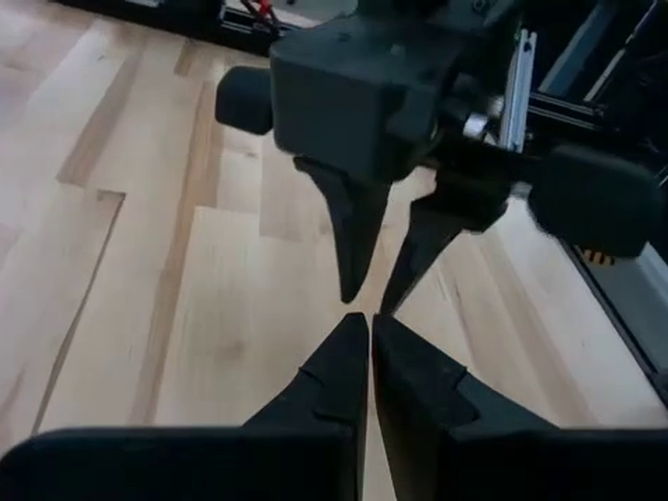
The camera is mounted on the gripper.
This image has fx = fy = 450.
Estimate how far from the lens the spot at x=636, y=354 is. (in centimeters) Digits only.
32

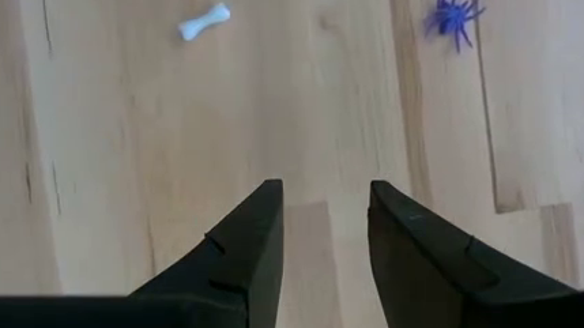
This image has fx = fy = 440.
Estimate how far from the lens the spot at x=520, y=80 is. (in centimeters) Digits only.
23

